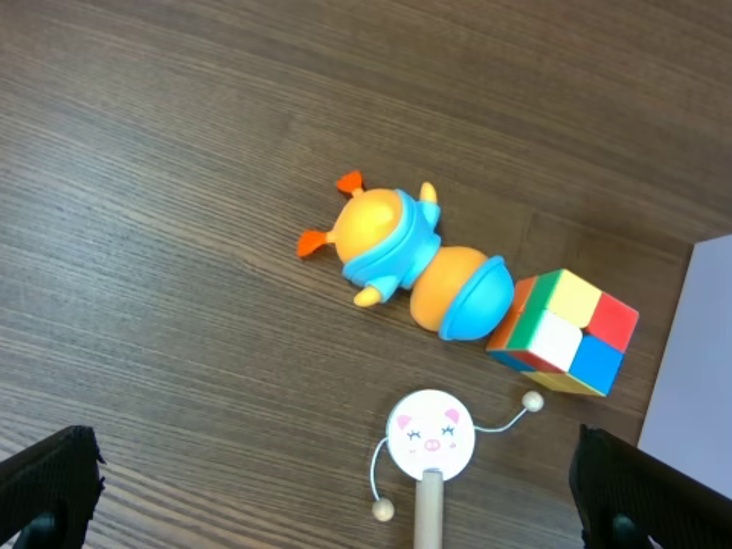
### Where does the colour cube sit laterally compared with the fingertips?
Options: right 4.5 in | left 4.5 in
right 4.5 in

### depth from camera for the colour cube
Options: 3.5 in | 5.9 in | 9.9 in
9.9 in

